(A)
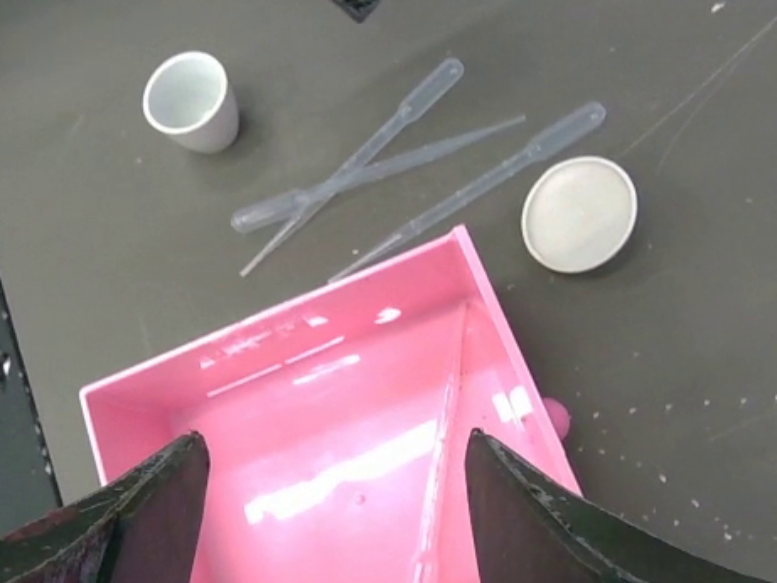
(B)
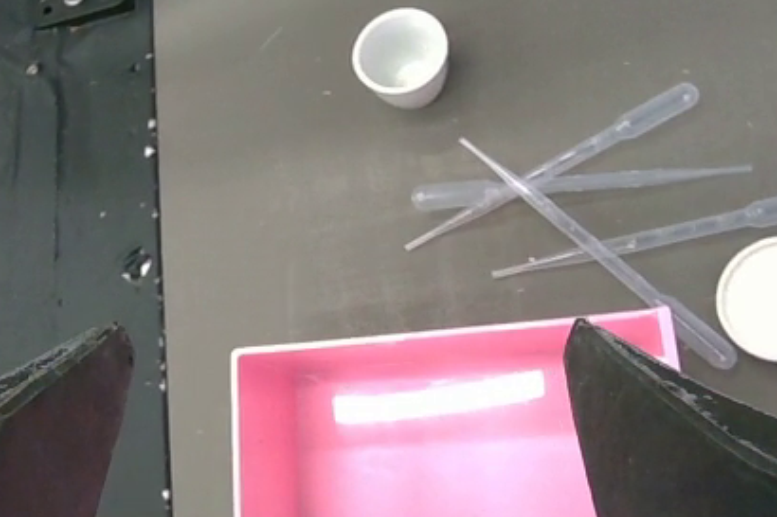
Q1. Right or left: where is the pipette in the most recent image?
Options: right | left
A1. right

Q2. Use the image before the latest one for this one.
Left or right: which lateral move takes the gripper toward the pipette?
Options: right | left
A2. right

